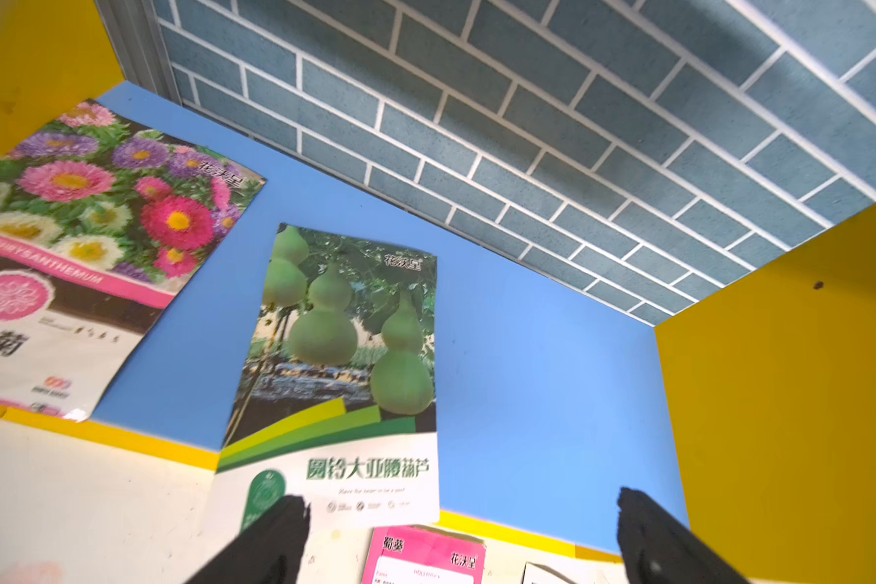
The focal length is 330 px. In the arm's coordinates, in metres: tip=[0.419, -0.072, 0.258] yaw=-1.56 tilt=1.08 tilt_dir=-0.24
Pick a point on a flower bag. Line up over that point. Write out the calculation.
Flower bag: pixel (101, 199)
Where the gripper would land: (380, 512)
Offset right in the image ≈ -0.182 m
Offset up in the image ≈ 0.148 m
Image right, in the arm's axes = (cos(yaw), sin(yaw)) = (cos(-1.56), sin(-1.56)) = (0.011, -1.000)
Image up, in the arm's axes = (-sin(yaw), cos(yaw)) = (1.000, 0.011)
Move = offset right × image right + offset up × image up = -0.182 × (0.011, -1.000) + 0.148 × (1.000, 0.011) = (0.146, 0.184) m
Goal = tip + move = (0.419, -0.072) + (0.146, 0.184) = (0.565, 0.112) m
Length of the move = √(0.146² + 0.184²) = 0.235 m
Lined up to begin with (within 0.02 m)? 0.235 ≥ 0.02, so no
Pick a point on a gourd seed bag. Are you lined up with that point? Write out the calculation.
Gourd seed bag: pixel (346, 351)
Where the gripper would land: (380, 512)
Offset right in the image ≈ -0.032 m
Offset up in the image ≈ 0.081 m
Image right, in the arm's axes = (cos(yaw), sin(yaw)) = (cos(-1.56), sin(-1.56)) = (0.011, -1.000)
Image up, in the arm's axes = (-sin(yaw), cos(yaw)) = (1.000, 0.011)
Move = offset right × image right + offset up × image up = -0.032 × (0.011, -1.000) + 0.081 × (1.000, 0.011) = (0.081, 0.033) m
Goal = tip + move = (0.419, -0.072) + (0.081, 0.033) = (0.500, -0.039) m
Length of the move = √(0.081² + 0.033²) = 0.087 m
Lined up (within 0.02 m)? 0.087 ≥ 0.02, so no
